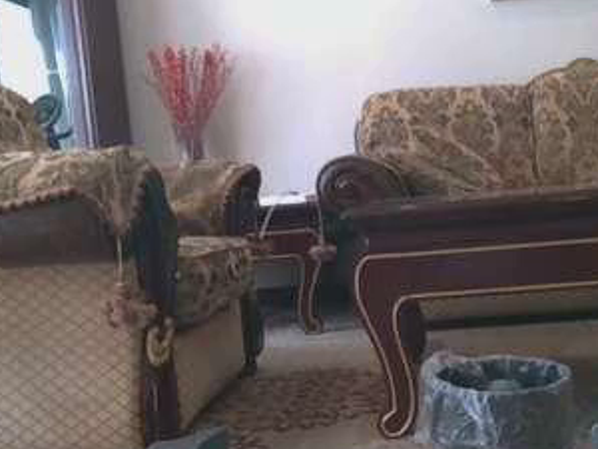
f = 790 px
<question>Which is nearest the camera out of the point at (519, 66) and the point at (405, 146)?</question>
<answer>The point at (405, 146) is nearer.</answer>
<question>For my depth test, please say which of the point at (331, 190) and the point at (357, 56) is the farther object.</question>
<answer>It's the point at (357, 56).</answer>
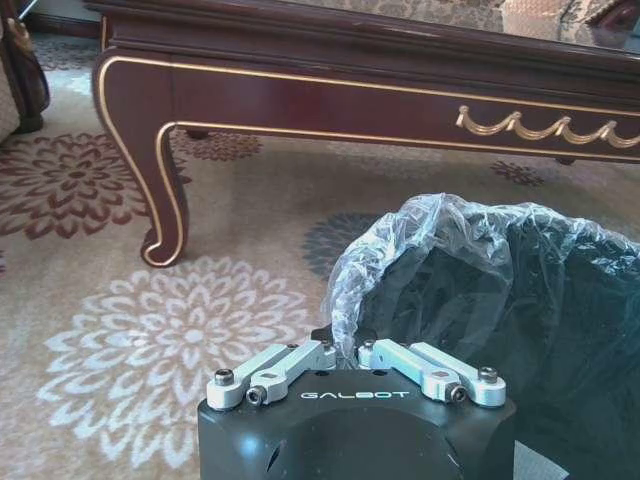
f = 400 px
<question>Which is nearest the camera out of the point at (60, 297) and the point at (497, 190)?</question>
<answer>The point at (60, 297) is nearer.</answer>
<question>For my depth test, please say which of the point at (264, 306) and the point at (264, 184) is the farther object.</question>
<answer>It's the point at (264, 184).</answer>
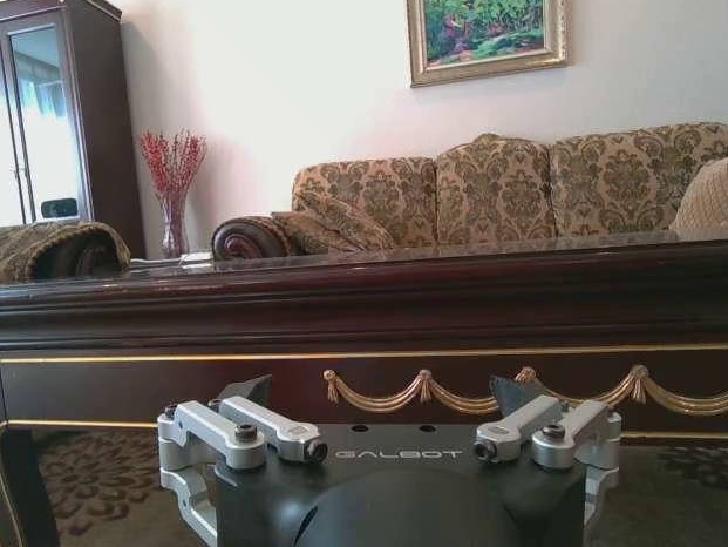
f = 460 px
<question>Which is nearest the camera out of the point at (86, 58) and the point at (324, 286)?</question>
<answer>The point at (324, 286) is nearer.</answer>
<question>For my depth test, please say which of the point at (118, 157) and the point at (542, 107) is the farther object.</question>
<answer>It's the point at (118, 157).</answer>
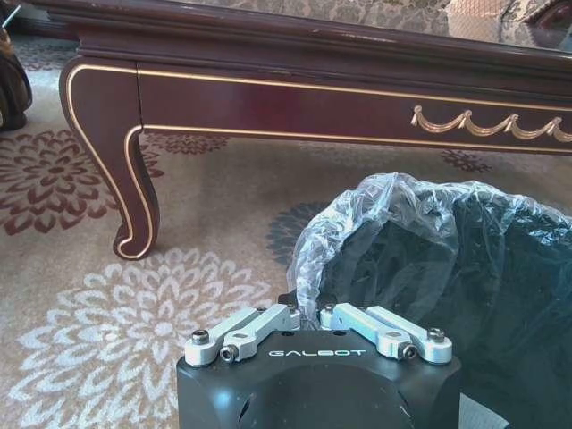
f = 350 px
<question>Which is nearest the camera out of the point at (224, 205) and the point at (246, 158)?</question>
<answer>The point at (224, 205) is nearer.</answer>
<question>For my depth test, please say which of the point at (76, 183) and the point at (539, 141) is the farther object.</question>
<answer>It's the point at (76, 183).</answer>
